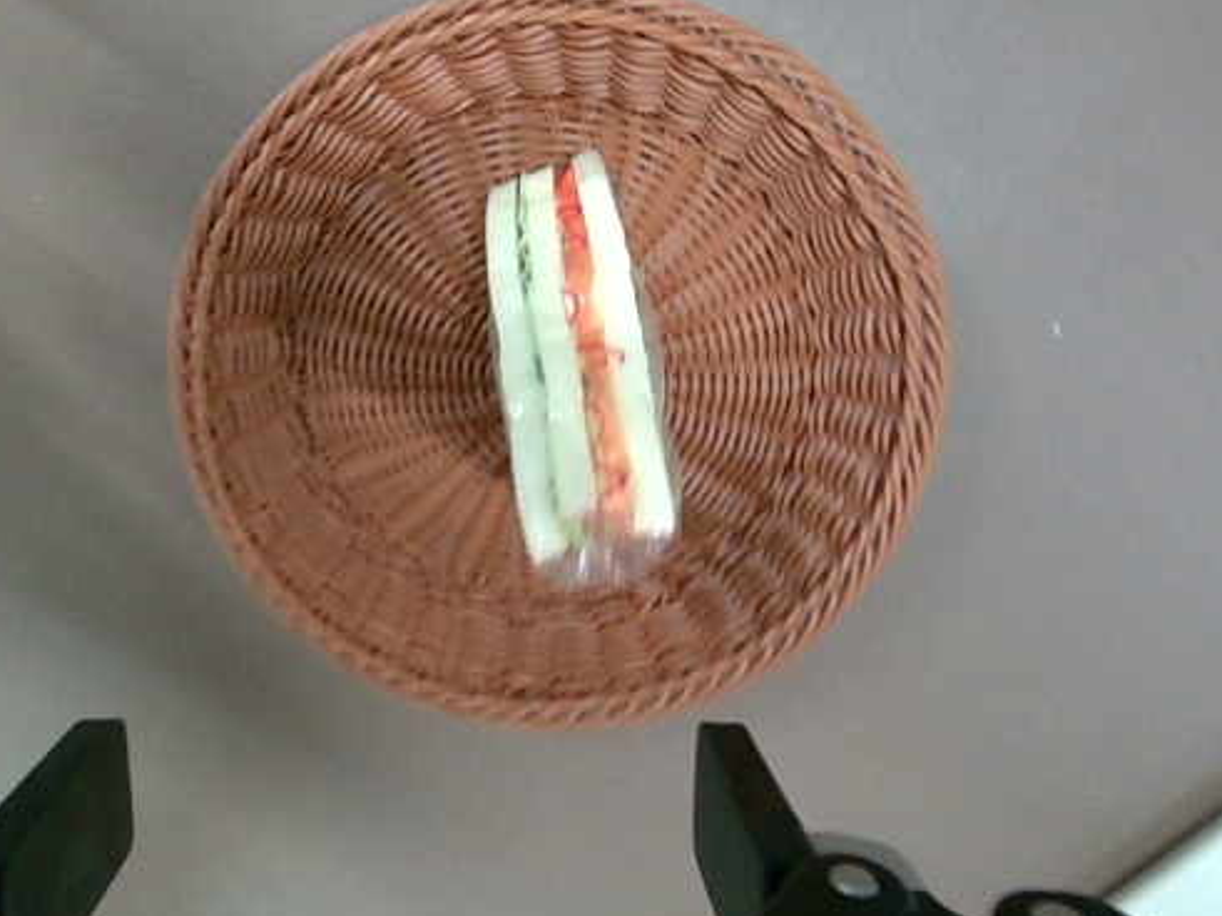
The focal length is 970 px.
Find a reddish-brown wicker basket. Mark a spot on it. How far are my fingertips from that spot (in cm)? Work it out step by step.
Where the fingertips would meet: at (420, 735), depth ≈ 16.3 cm
Reddish-brown wicker basket: at (339, 411), depth ≈ 41.9 cm
Forward = object depth - fingertip depth = 41.9 - 16.3 = 25.6 cm
Right of the fingertips ≈ -5.4 cm
Down from the fingertips ≈ -5.9 cm
Distance = sqrt(forward^2 + right^2 + down^2) = sqrt(25.6^2 + (-5.4)^2 + (-5.9)^2) = 26.8 cm
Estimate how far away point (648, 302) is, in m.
0.360
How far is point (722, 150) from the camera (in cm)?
36.9
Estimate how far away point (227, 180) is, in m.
0.348
